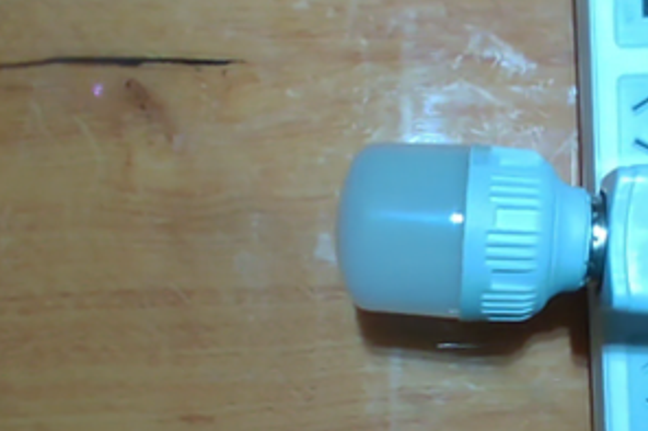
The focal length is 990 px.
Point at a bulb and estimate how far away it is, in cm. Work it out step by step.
Pixel: (465, 235)
Endpoints: (340, 223), (589, 240)
Size in the image = √((589 − 340)² + (240 − 223)²) = 250 px
Physical size ≈ 6.8 cm
Distance = focal length × physical size ÷ size in the image = 990 × 6.8 ÷ 250 = 26.9 cm
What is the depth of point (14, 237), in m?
0.35
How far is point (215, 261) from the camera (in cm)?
35.0
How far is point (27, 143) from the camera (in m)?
0.35
